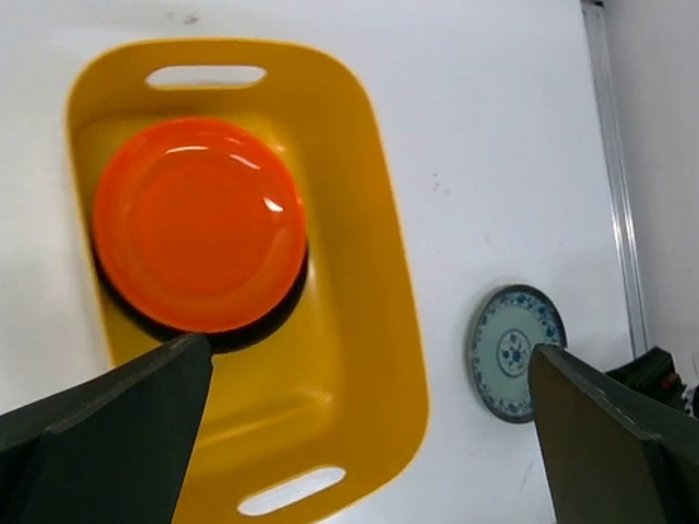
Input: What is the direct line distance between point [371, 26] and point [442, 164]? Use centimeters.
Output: 15 centimeters
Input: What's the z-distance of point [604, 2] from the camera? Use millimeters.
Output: 823 millimeters
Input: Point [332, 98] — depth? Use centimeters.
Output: 45 centimeters
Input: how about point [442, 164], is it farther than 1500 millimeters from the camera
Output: no
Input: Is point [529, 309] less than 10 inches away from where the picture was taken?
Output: no
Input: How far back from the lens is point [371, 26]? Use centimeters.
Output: 58 centimeters
